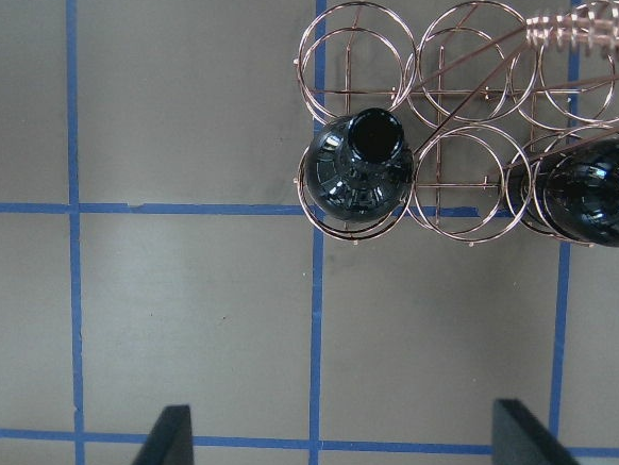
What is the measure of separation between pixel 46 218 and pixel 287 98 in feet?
0.884

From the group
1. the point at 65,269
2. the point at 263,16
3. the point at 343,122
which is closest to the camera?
the point at 343,122

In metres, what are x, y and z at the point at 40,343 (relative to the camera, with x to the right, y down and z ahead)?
(-0.276, 0.114, 0.503)

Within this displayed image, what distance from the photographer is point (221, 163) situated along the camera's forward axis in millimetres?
479

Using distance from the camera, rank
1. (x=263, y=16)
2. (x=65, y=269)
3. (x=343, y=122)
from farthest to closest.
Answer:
1. (x=65, y=269)
2. (x=263, y=16)
3. (x=343, y=122)

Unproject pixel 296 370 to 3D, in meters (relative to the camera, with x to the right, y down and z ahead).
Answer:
(-0.013, 0.139, 0.495)

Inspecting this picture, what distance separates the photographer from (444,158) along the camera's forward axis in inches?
18.50

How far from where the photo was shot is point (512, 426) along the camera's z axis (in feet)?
0.436

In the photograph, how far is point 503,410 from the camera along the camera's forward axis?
5.47 inches

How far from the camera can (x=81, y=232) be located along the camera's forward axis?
1.609 ft

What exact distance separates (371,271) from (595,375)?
0.242 metres

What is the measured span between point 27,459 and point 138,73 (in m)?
0.417

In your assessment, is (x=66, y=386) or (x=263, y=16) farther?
(x=66, y=386)

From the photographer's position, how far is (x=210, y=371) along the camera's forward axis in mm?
499

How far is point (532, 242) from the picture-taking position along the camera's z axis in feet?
1.556

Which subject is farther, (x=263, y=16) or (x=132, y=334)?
(x=132, y=334)

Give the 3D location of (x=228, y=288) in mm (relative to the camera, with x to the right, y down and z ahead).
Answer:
(-81, 56, 490)

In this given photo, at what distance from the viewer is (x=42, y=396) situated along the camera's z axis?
0.508m

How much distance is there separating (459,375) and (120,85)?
1.436 feet

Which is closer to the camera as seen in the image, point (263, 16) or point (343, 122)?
point (343, 122)

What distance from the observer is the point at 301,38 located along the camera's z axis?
1.429 ft

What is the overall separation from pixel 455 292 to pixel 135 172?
33.5 cm

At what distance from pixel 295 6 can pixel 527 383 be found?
429 mm
